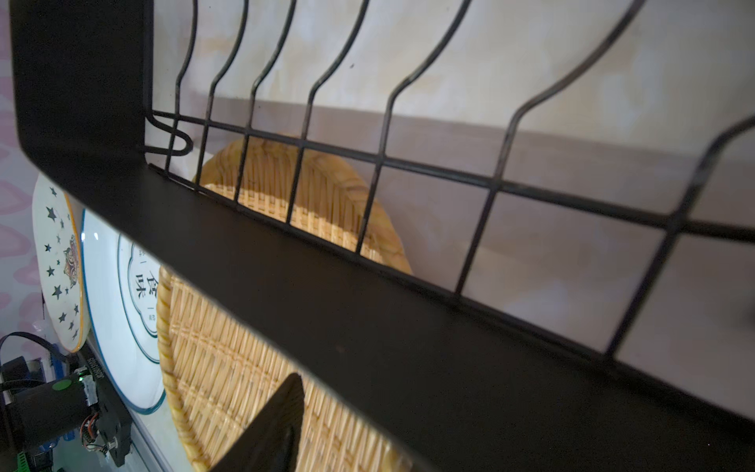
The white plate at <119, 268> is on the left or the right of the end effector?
left
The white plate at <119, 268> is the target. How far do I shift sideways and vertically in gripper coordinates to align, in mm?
left 266; down 64
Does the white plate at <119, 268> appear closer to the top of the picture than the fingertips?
yes
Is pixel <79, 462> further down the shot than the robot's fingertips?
yes
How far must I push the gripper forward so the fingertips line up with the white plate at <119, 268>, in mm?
175
